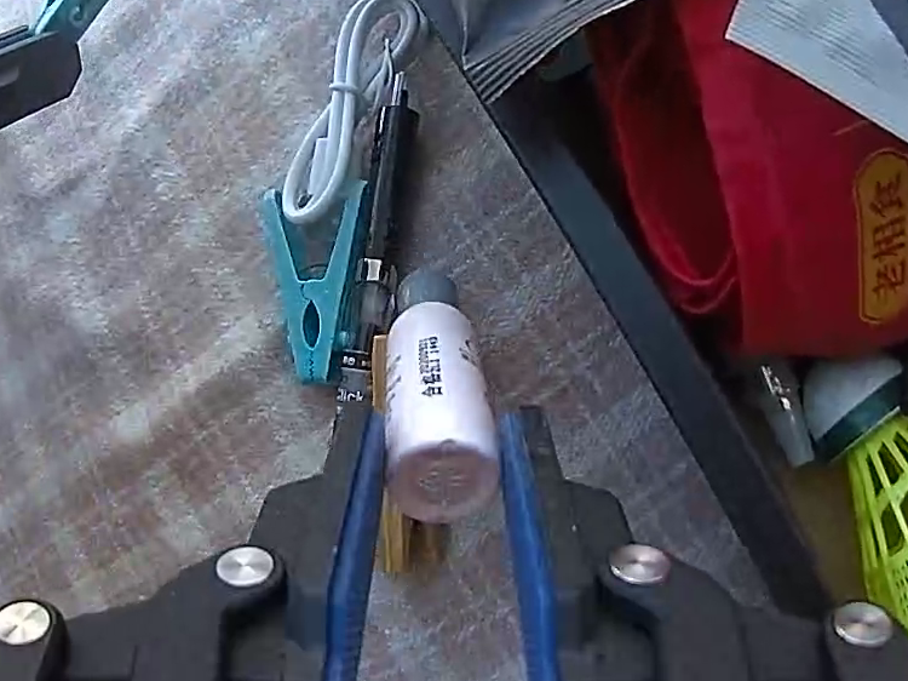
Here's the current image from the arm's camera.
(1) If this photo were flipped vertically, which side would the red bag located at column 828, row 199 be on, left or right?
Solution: right
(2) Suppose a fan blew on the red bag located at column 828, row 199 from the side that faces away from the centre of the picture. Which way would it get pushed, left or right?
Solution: left
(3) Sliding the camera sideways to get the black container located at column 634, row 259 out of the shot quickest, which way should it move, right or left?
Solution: left
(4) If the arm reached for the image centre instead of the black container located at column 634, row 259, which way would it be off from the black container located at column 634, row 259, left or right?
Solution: left
